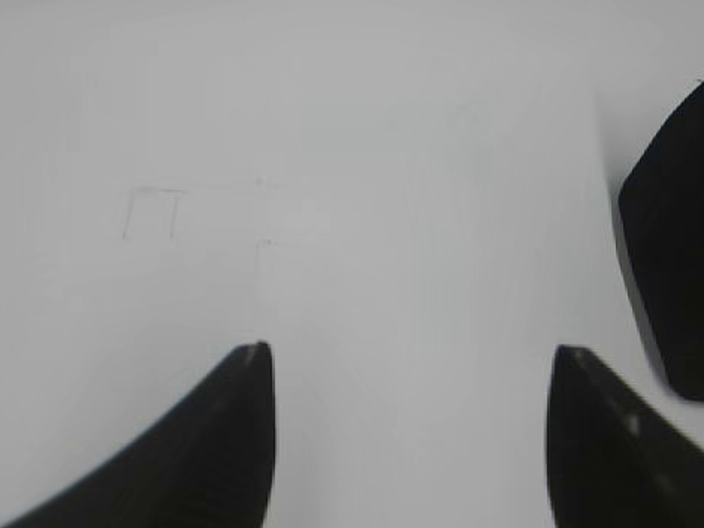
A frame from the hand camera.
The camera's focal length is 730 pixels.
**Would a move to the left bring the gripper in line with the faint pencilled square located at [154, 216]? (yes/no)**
yes

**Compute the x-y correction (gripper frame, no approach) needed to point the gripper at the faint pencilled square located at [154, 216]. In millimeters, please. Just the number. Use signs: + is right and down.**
-116, 50

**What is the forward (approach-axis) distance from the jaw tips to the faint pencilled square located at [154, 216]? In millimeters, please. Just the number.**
210

